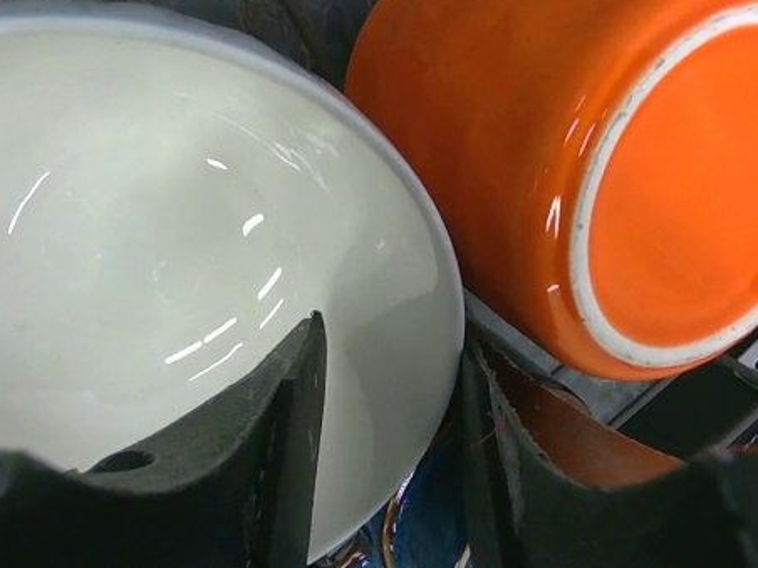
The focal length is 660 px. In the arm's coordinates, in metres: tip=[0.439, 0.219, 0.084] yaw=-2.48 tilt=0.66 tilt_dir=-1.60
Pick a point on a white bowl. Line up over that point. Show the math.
White bowl: at (114, 193)
Going straight down, the gripper lands at: (387, 335)
Offset right in the picture ~ -0.051 m
Offset up in the picture ~ 0.032 m
Picture right, in the arm's axes = (cos(yaw), sin(yaw)) = (cos(-2.48), sin(-2.48)) = (-0.789, -0.614)
Picture up, in the arm's axes = (-sin(yaw), cos(yaw)) = (0.614, -0.789)
Move = offset right * picture right + offset up * picture up = -0.051 * (-0.789, -0.614) + 0.032 * (0.614, -0.789) = (0.060, 0.006) m
Target = tip + move = (0.439, 0.219) + (0.060, 0.006) = (0.499, 0.225) m
Length of the move = sqrt(0.060**2 + 0.006**2) = 0.060 m
Already lined up (within 0.02 m)? 0.060 >= 0.02, so no
